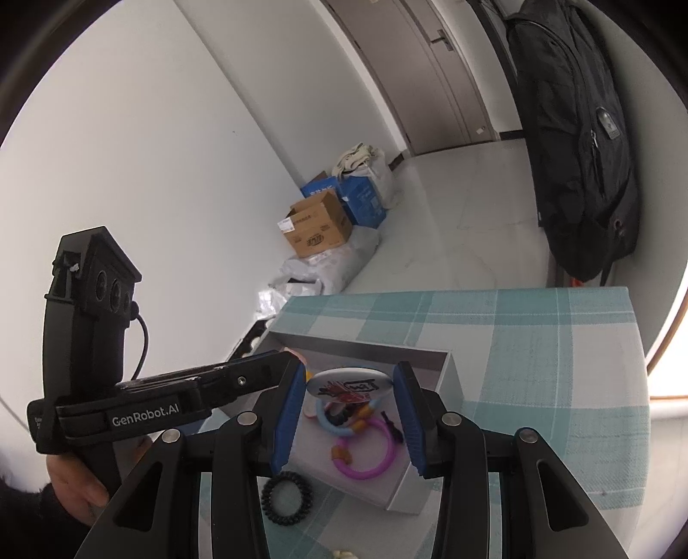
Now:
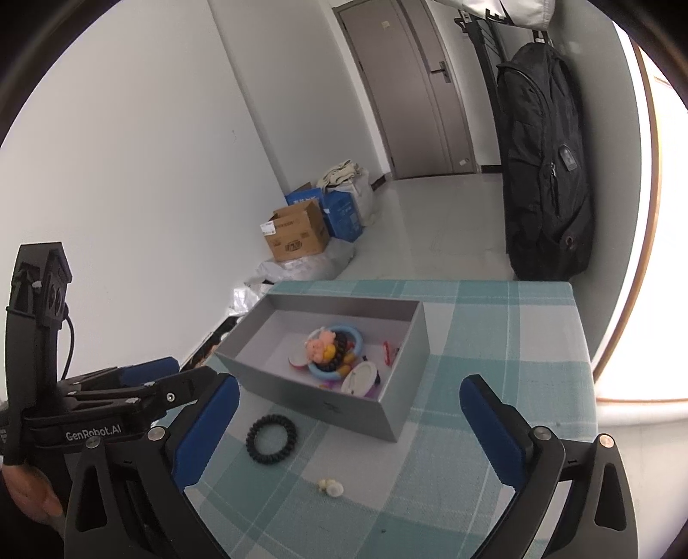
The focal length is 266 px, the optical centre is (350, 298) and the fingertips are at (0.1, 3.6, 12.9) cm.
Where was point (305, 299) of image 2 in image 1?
[311, 339]
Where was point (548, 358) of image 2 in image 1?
[605, 404]
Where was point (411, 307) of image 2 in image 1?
[439, 358]
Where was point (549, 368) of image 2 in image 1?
[605, 417]
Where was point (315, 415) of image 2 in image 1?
[329, 480]
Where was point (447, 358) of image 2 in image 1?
[485, 405]
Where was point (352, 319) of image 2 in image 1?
[368, 362]
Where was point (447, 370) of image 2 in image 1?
[485, 422]
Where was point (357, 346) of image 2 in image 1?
[374, 398]
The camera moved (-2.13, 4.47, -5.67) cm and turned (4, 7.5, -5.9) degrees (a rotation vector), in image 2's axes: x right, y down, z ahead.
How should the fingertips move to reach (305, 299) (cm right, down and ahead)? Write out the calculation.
Same point in image 1: (311, 339)
Lens distortion: small
Without the rotation = (311, 339) rotated by (-4, -7.5, 5.9) degrees = (269, 353)
Shift in y = 353 - 299 = 54 px
Pixels from centre = 353 - 298 = 55 px
Depth = (focal length × move down - pixels from centre × move ahead) / shift = (266 × 4.47 - 55 × (-5.67)) / 54 = (1189.02 - (-311.85)) / 54 = 1500.87 / 54 = 27.8 cm
Right of the camera = (x - centre x) × depth / focal length = (305 - 350) × 27.8 / 266 = -4.7 cm
Down from the camera = (y - centre y) × depth / focal length = (299 - 298) × 27.8 / 266 = 0.1 cm
Offset = (right, down, depth) - fingertips = (-4.7, 0.1, 27.8) - (0.1, 3.6, 12.9) = (-4.8, -3.5, 14.9) cm
Between the fingers? no
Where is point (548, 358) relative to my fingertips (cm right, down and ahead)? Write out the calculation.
Same point in image 1: (605, 404)
Lens distortion: too large to triangulate
Depth ≈ 17.9 cm
Right of the camera ≈ 17.2 cm
Down from the camera ≈ 5.2 cm
Offset = (right, down, depth) - fingertips = (17.2, 5.2, 17.9) - (0.1, 3.6, 12.9) = (17.1, 1.6, 5.0) cm
Between the fingers? no
